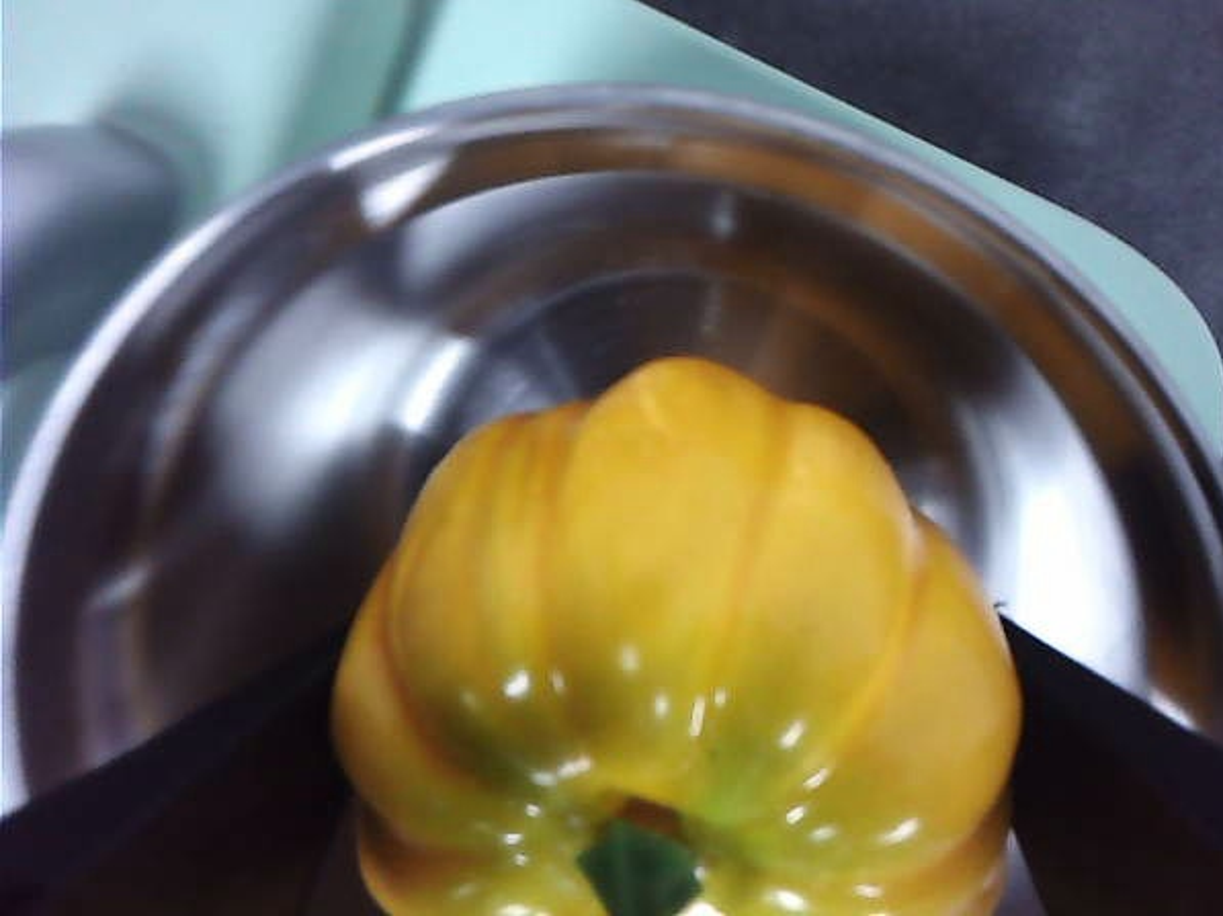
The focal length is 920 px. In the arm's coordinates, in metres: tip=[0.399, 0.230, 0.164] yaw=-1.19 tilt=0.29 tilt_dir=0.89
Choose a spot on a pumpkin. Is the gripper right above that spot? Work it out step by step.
Pumpkin: at (677, 640)
Going straight down, the gripper lands at: (679, 643)
Gap right in the picture ≈ 0.005 m
Gap up in the picture ≈ 0.017 m
Picture right, in the arm's axes = (cos(yaw), sin(yaw)) = (cos(-1.19), sin(-1.19)) = (0.372, -0.928)
Picture up, in the arm's axes = (-sin(yaw), cos(yaw)) = (0.928, 0.372)
Move = gap right × picture right + gap up × picture up = 0.005 × (0.372, -0.928) + 0.017 × (0.928, 0.372) = (0.018, 0.002) m
New position = tip + move = (0.399, 0.230) + (0.018, 0.002) = (0.417, 0.232) m
Distance to move = √(0.018² + 0.002²) = 0.018 m
Lined up (within 0.02 m)? 0.018 < 0.02, so yes
